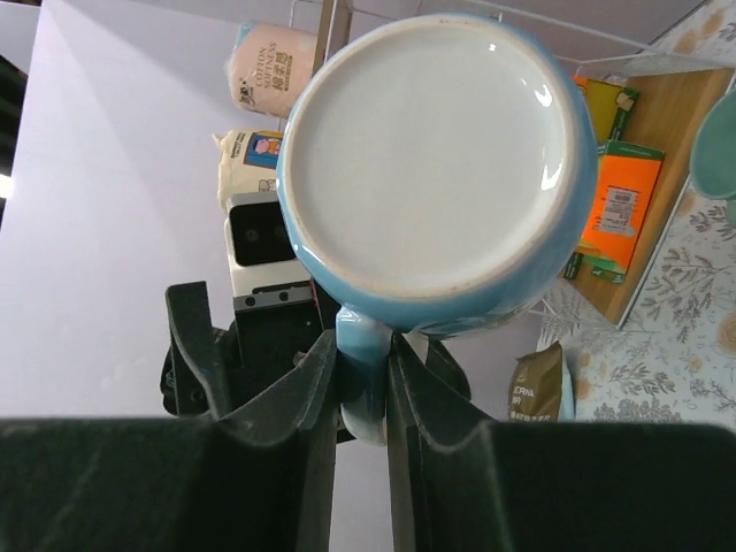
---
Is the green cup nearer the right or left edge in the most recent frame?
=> right
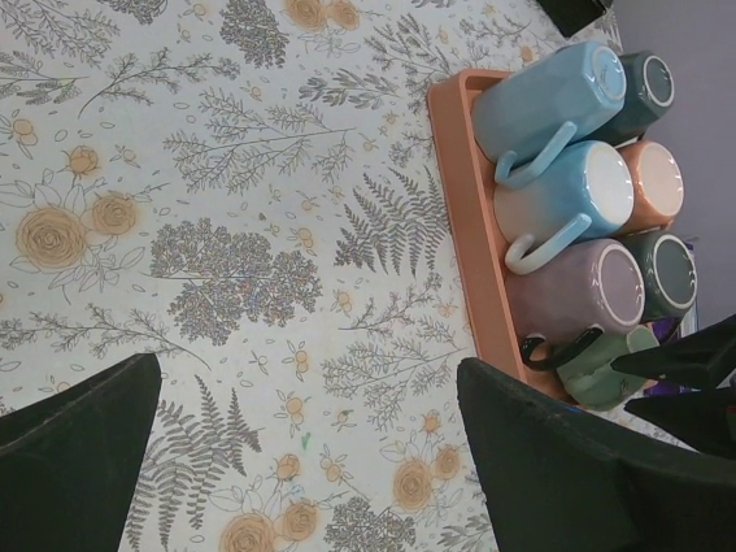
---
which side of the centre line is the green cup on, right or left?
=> right
